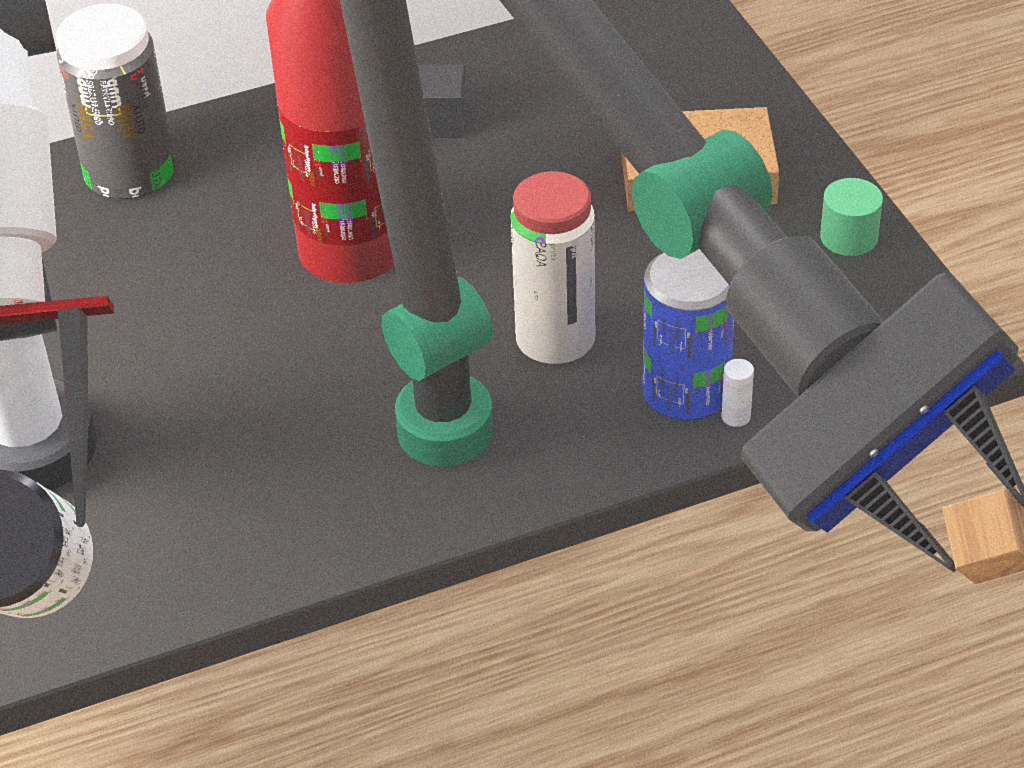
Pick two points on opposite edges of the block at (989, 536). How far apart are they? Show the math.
Actual span ≈ 4.4 cm
Opposite edges: (979, 496), (999, 577)
Apparent span = √((999 − 979)² + (577 − 496)²) = 83 px
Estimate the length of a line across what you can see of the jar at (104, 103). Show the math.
Actual span ≈ 7.6 cm
Opposite edges: (69, 111), (162, 91)
Apparent span = √((162 − 69)² + (111 − 91)²) = 95 px
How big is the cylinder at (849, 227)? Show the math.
Actual span ≈ 6.3 cm
Opposite edges: (846, 255), (855, 178)
Apparent span = √((855 − 846)² + (255 − 178)²) = 78 px
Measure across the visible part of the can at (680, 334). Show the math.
Actual span ≈ 6.4 cm
Opposite edges: (643, 334), (732, 334)
Apparent span = 732 − 643 = 89 px
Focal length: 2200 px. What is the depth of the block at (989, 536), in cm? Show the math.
Depth = focal length × actual span ÷ apparent span = 2200 × 4.4 ÷ 83 = 116.6 cm
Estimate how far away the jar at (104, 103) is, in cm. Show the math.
Depth = focal length × actual span ÷ apparent span = 2200 × 7.6 ÷ 95 = 176.0 cm
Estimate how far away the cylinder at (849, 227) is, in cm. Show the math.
Depth = focal length × actual span ÷ apparent span = 2200 × 6.3 ÷ 78 = 177.7 cm
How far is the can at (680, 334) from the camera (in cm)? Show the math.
Depth = focal length × actual span ÷ apparent span = 2200 × 6.4 ÷ 89 = 158.2 cm
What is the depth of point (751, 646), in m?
2.383
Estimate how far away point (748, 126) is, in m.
1.831
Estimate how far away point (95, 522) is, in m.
1.596
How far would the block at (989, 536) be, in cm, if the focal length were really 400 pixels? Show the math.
Depth = focal length × actual span ÷ apparent span = 400 × 4.4 ÷ 83 = 21.2 cm
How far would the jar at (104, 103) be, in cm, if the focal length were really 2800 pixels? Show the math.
Depth = focal length × actual span ÷ apparent span = 2800 × 7.6 ÷ 95 = 224.0 cm
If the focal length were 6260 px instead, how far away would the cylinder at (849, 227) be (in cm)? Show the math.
Depth = focal length × actual span ÷ apparent span = 6260 × 6.3 ÷ 78 = 505.6 cm
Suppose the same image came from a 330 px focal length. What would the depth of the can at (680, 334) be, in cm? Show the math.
Depth = focal length × actual span ÷ apparent span = 330 × 6.4 ÷ 89 = 23.7 cm
